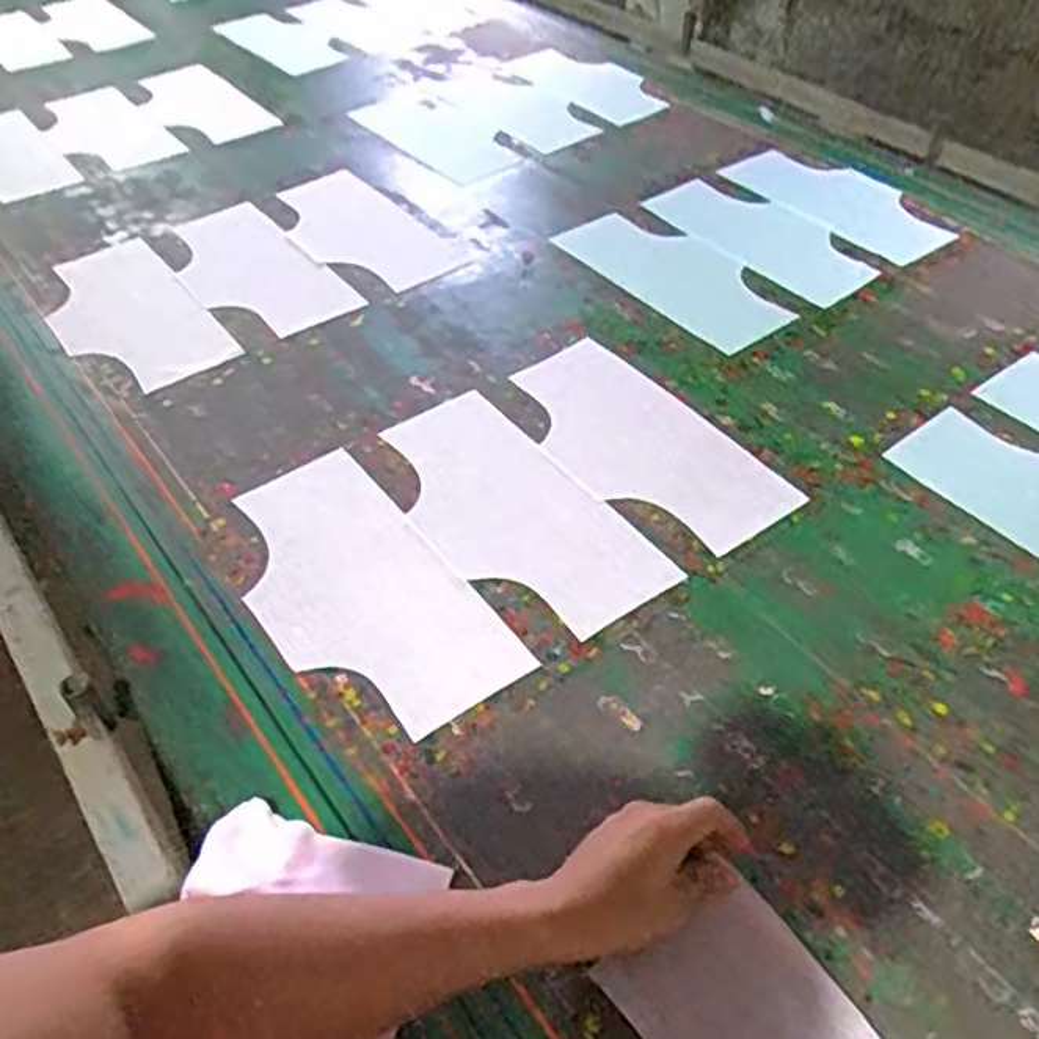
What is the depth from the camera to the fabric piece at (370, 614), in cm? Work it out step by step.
Opposite edges: (253, 489), (461, 713)
Real size parallel to the image plane ≈ 25.5 cm
Size in pixels = √((461 − 253)² + (713 − 489)²) = 306 px
Focal length ≈ 880 px
Distance from the camera = focal length × real size / size in pixels = 880 × 25.5 / 306 = 73.3 cm
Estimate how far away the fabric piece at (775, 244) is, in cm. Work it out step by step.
Opposite edges: (677, 186), (861, 288)
Real size parallel to the image plane ≈ 26.7 cm
Size in pixels = √((861 − 677)² + (288 − 186)²) = 210 px
Distance from the camera = focal length × real size / size in pixels = 880 × 26.7 / 210 = 111.9 cm
